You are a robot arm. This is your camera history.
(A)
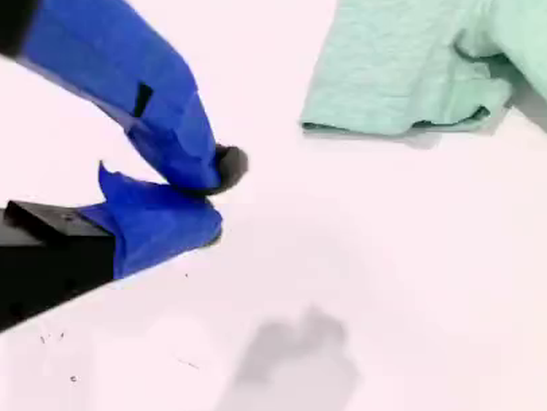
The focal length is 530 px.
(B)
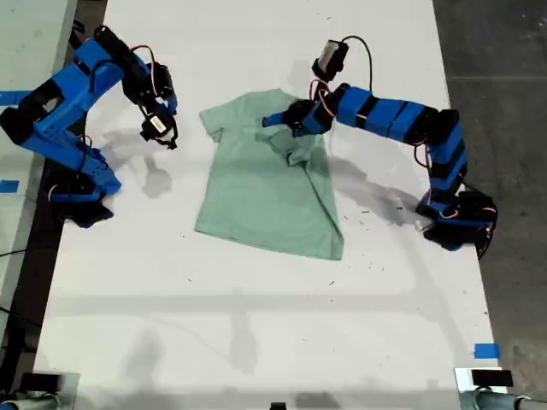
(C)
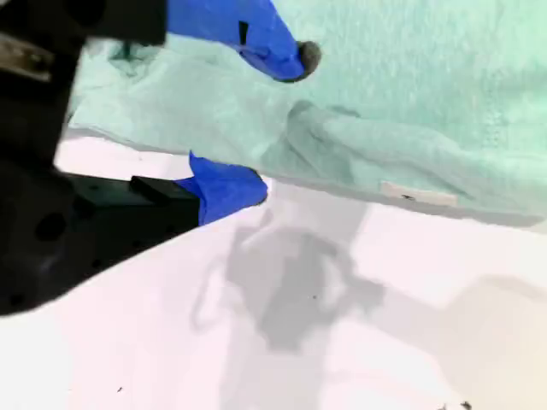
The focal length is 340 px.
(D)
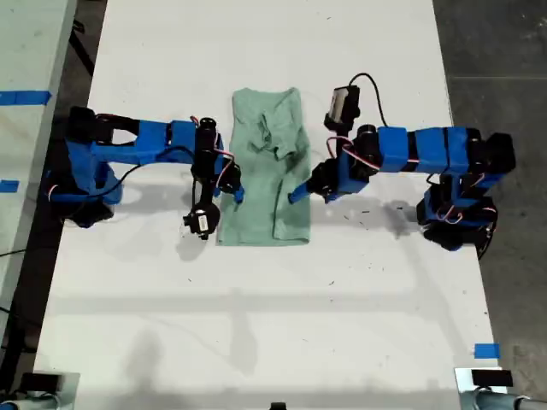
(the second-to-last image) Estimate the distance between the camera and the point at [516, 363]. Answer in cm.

About 9.5 cm

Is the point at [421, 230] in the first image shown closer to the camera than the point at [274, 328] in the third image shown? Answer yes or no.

No

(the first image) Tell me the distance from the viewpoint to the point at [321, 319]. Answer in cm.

About 17.2 cm

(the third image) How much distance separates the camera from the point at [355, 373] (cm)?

About 11.8 cm

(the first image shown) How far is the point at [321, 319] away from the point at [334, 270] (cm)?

About 1.7 cm

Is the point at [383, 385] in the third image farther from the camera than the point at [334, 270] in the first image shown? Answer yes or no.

No

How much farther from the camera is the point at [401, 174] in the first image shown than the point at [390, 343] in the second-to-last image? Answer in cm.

6.0 cm

